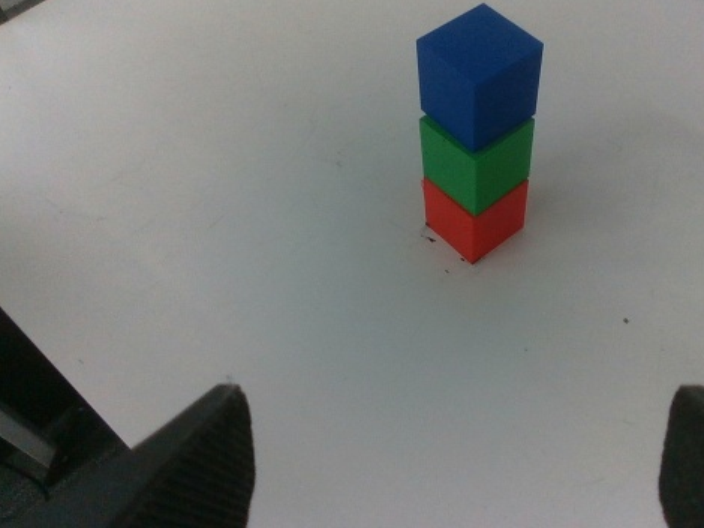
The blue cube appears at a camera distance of 36 cm.
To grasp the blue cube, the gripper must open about 8 cm.
